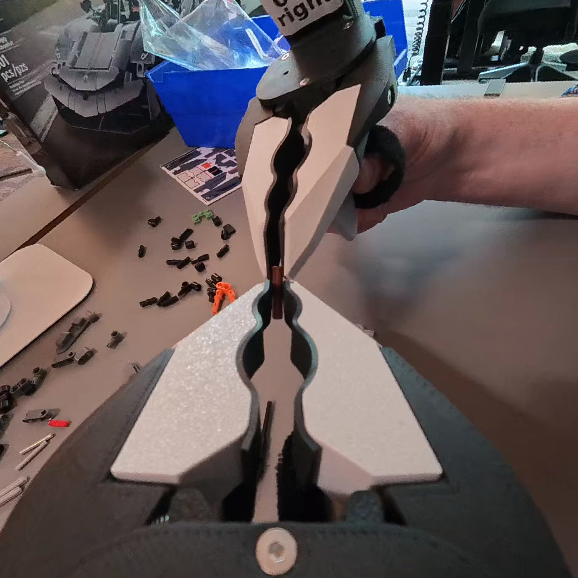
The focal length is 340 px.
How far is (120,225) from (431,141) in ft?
1.18

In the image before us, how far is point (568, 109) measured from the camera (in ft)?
0.84

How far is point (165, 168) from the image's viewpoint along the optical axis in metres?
0.50

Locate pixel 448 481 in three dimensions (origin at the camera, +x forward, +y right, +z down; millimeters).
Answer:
(60, 29, 36)

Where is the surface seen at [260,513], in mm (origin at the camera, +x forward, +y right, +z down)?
(183, -18, 131)

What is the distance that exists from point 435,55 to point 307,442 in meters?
1.79

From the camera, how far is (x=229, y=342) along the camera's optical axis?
0.313 feet

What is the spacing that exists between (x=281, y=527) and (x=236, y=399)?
0.03 metres

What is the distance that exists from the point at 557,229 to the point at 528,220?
0.074 feet

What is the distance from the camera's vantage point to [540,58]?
1.82 metres

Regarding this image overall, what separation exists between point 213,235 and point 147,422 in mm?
323

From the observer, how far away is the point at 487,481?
60 millimetres

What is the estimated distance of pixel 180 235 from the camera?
1.267 ft

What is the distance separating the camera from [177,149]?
1.780 ft

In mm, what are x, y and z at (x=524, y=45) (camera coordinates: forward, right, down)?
(1651, 1042, -1074)

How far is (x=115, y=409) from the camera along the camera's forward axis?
7.3 cm

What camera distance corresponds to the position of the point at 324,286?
29.6 centimetres

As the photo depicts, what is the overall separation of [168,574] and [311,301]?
0.09 m
